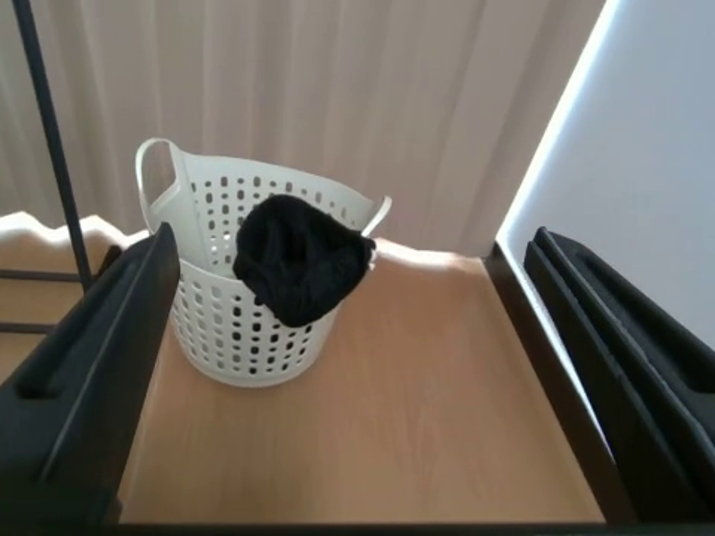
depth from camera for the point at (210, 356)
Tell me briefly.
Approximately 35 in.
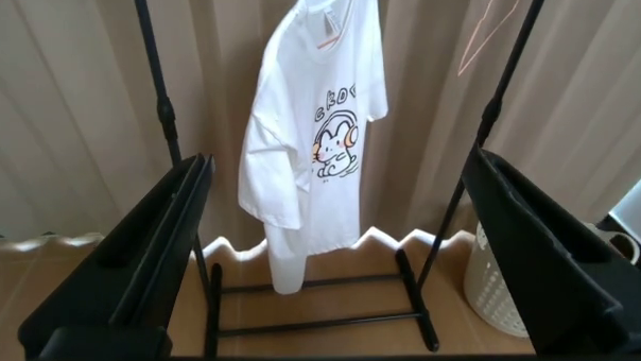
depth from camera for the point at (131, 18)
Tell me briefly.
Approximately 31 in.
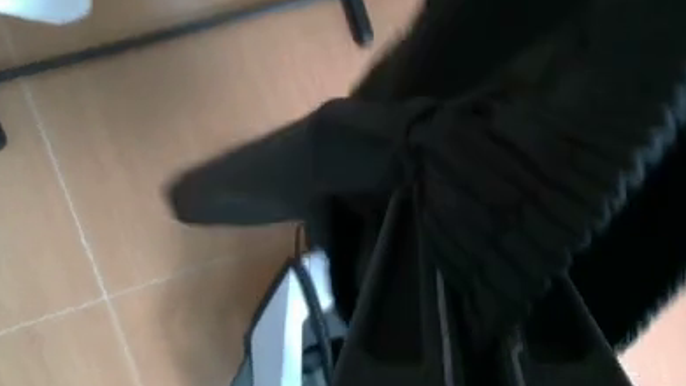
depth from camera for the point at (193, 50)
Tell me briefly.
Approximately 47 in.
